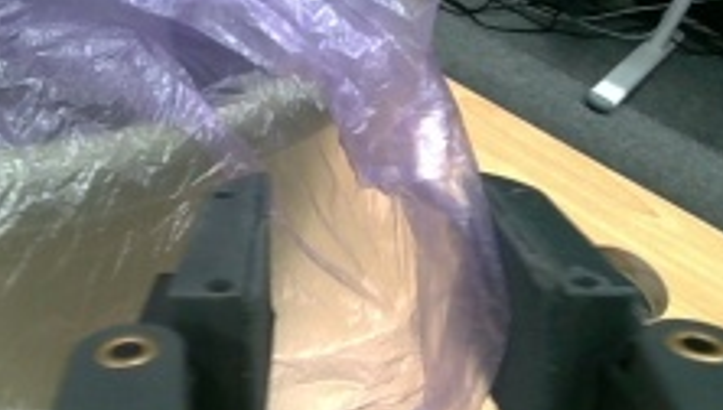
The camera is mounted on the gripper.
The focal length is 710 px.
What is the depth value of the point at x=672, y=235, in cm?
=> 42.2 cm
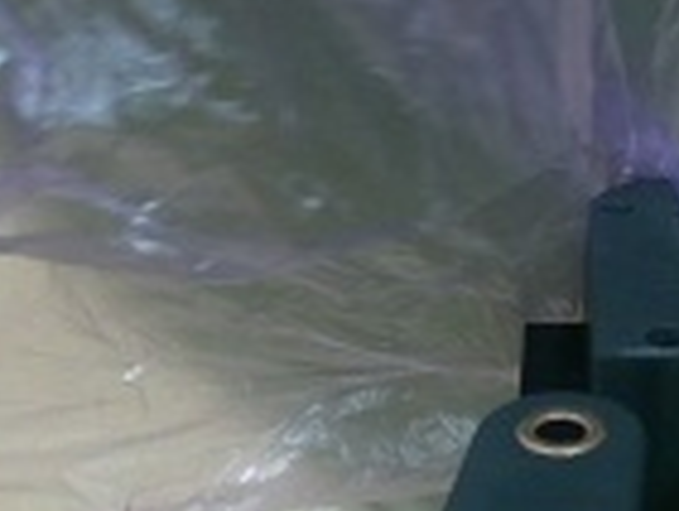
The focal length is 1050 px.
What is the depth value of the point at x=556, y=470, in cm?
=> 7.0 cm
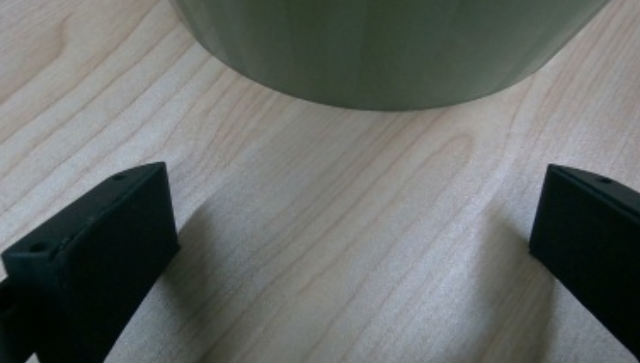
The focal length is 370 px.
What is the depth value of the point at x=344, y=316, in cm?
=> 9.0 cm
